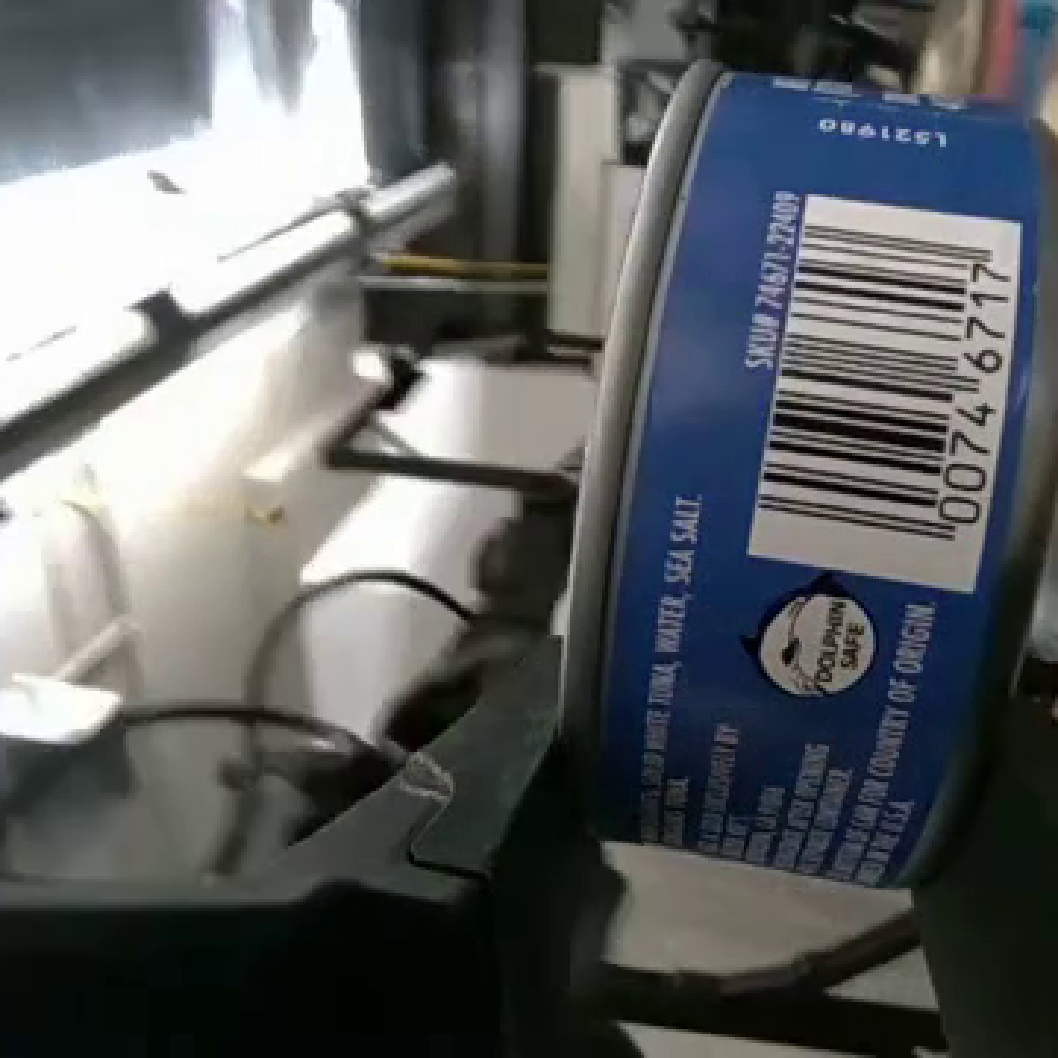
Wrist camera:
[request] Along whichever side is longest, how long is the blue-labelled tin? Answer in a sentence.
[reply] The longest visible dimension of the blue-labelled tin is 6.8 cm.
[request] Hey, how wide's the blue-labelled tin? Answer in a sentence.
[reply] The blue-labelled tin measures 3.6 cm across.
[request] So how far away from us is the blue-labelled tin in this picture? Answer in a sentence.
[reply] Relative to the camera, the blue-labelled tin sits at a depth of 7.3 cm.
